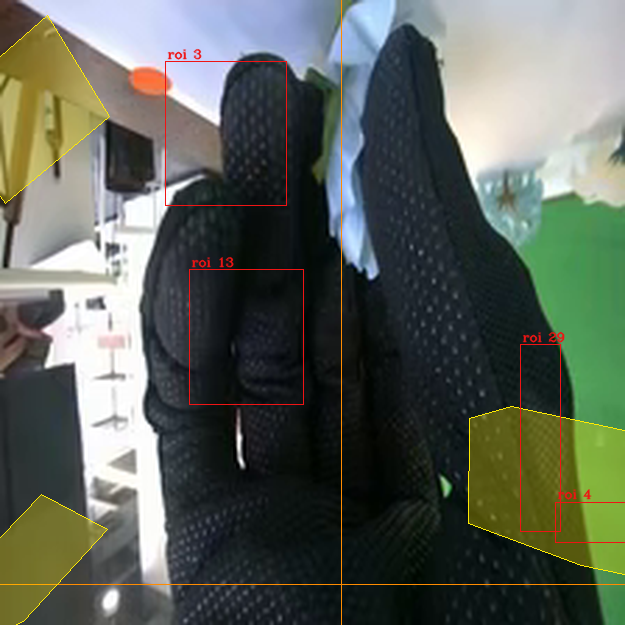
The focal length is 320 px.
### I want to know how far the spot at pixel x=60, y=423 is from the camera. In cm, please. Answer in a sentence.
Relative to the camera, the spot at pixel x=60, y=423 sits at a depth of 67.4 cm.

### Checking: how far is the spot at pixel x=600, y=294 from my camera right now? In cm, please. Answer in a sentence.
Seen from the camera, the spot at pixel x=600, y=294 lies at a depth of 100.8 cm.

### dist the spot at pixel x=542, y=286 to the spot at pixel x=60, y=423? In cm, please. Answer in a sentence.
The distance of the spot at pixel x=542, y=286 from the spot at pixel x=60, y=423 is about 139.8 cm.

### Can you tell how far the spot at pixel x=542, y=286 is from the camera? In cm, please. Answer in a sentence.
The z-distance from the camera to the spot at pixel x=542, y=286 is 106.9 cm.

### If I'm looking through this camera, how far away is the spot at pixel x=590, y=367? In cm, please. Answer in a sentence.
The spot at pixel x=590, y=367 is at a depth of 101.9 cm.

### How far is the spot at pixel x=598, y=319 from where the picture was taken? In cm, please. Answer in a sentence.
The estimated depth of the spot at pixel x=598, y=319 from the camera is 101.1 cm.

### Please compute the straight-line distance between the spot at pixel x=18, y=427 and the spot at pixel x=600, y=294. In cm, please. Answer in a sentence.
From the spot at pixel x=18, y=427 to the spot at pixel x=600, y=294 it is 156.6 cm.

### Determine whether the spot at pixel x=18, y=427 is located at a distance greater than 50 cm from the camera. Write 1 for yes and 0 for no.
1

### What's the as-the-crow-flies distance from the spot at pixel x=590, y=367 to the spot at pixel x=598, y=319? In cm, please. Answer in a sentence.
The spot at pixel x=590, y=367 and the spot at pixel x=598, y=319 sit about 9.0 cm from each other.

